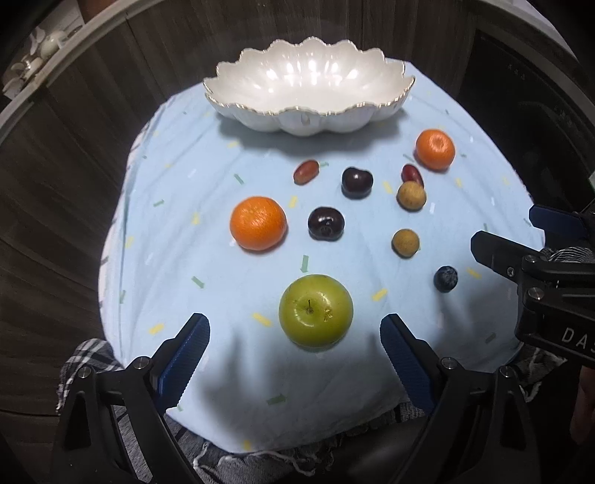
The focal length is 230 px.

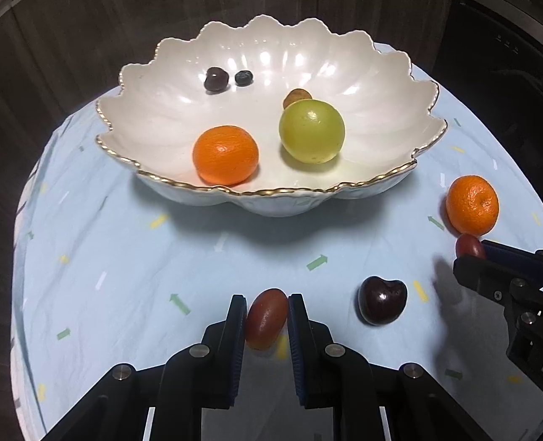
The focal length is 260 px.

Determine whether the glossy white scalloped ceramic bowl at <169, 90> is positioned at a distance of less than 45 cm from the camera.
Yes.

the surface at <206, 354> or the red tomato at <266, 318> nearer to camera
The closer one is the surface at <206, 354>.

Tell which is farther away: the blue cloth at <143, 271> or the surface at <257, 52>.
That's the surface at <257, 52>.

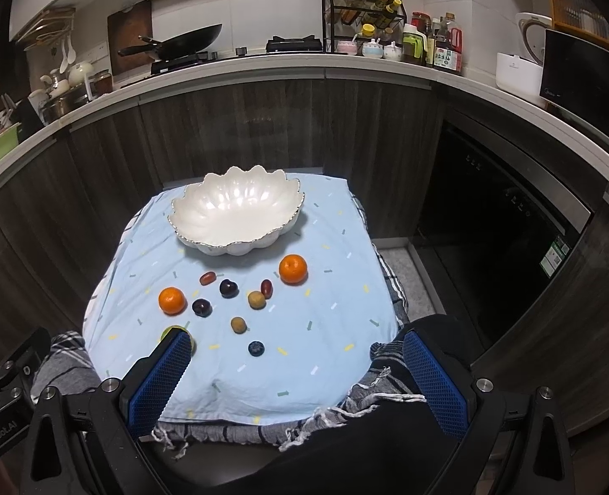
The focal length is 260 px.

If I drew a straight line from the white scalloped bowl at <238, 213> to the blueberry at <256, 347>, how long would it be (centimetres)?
The distance is about 33.8 cm.

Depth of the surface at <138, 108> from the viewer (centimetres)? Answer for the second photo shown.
The surface at <138, 108> sits about 20.1 cm away.

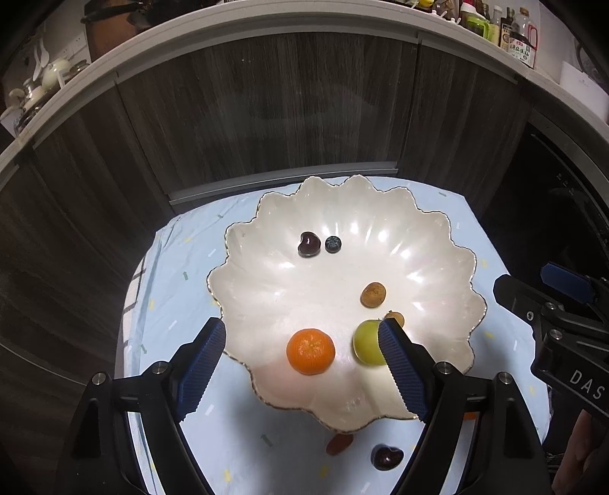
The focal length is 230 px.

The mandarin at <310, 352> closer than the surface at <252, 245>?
Yes.

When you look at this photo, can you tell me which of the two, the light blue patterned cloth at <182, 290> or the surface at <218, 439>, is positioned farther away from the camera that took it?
That would be the light blue patterned cloth at <182, 290>.

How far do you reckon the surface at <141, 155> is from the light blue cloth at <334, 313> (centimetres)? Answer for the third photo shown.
It comes to 82.7 cm.

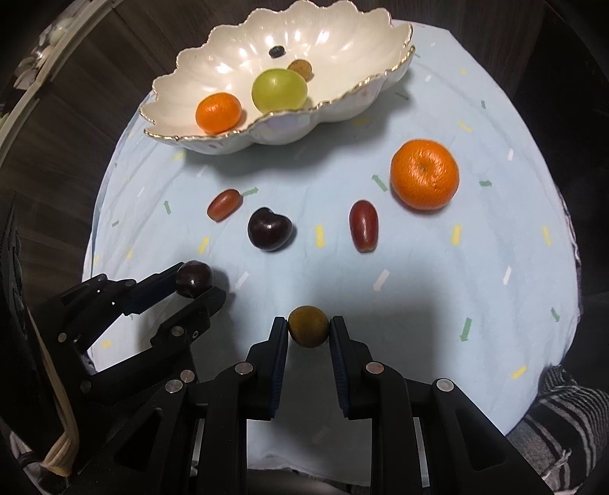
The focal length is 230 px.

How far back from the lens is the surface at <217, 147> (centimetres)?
Somewhere near 14.6 cm.

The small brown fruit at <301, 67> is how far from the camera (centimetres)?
It's 17.9 cm away.

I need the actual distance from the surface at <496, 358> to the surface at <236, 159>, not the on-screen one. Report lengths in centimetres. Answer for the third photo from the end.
Close to 102.1 cm.

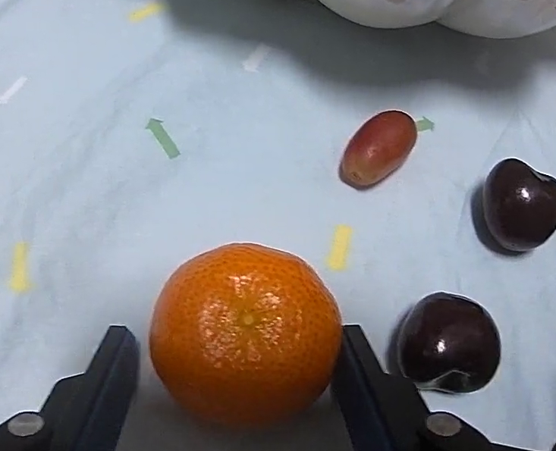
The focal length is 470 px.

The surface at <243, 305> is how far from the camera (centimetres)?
The camera is 9.8 cm from the surface at <243, 305>.

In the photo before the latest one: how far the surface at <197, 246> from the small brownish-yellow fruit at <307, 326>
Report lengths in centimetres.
About 12.4 cm apart.

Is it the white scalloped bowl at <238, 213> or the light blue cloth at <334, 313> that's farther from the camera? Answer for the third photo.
The white scalloped bowl sits farther back.

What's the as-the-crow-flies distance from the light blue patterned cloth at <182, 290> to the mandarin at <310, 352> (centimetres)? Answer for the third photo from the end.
19.1 cm or so.

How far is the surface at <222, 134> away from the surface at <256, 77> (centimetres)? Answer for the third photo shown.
Around 21.6 cm, point to point.

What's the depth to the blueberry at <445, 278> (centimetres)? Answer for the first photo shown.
Around 15.7 cm.

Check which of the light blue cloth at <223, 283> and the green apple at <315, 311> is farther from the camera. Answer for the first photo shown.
The farther one is the light blue cloth.

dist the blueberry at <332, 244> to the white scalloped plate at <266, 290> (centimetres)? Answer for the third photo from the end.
Close to 10.0 cm.

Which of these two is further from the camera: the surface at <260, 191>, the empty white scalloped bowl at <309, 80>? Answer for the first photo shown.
My answer is the empty white scalloped bowl at <309, 80>.

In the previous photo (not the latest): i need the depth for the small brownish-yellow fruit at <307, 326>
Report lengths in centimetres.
Depth: 11.3 cm.

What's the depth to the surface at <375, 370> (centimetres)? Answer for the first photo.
It's 14.5 cm away.

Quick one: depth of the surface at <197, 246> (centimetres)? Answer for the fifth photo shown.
The surface at <197, 246> sits about 18.1 cm away.

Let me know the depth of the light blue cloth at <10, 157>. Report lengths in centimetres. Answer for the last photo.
14.2 cm or so.

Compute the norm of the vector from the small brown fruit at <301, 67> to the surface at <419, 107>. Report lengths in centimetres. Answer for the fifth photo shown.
Roughly 12.3 cm in a straight line.

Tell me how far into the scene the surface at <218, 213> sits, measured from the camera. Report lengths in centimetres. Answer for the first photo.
That's 21.5 cm.

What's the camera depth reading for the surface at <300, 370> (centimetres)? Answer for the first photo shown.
15.1 cm, roughly.

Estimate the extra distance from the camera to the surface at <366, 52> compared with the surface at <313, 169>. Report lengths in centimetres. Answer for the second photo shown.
Just about 3.5 cm.

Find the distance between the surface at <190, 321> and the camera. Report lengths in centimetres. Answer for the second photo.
Maybe 14.1 cm.

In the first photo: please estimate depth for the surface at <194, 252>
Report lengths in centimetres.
The surface at <194, 252> sits about 20.1 cm away.

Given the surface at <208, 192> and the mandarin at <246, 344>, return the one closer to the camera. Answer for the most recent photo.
The mandarin at <246, 344>, it seems.

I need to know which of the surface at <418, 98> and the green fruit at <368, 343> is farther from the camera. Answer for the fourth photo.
The surface at <418, 98> lies farther out.

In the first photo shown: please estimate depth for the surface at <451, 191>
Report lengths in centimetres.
Close to 20.1 cm.

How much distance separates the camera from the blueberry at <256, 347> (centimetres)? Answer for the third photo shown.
Approximately 33.4 cm.

